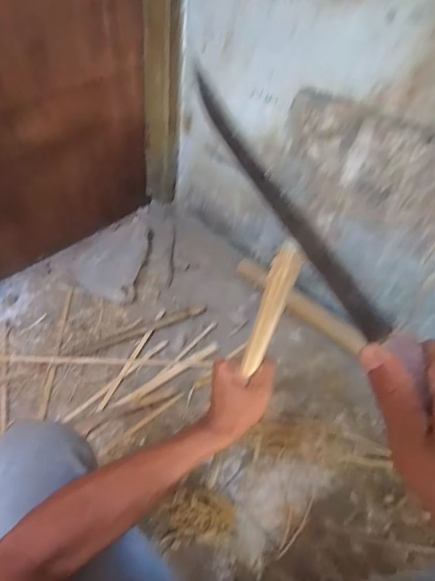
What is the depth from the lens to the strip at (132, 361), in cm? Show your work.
Edge pixels: (164, 311), (97, 411)
Physical span across the line of sight ~ 33.4 cm
Apparent span = sqrt((164 - 97)**2 + (411 - 311)**2) = 120 px
Focal length ~ 380 px
Distance = focal length * physical span / apparent span = 380 * 33.4 / 120 = 105.8 cm
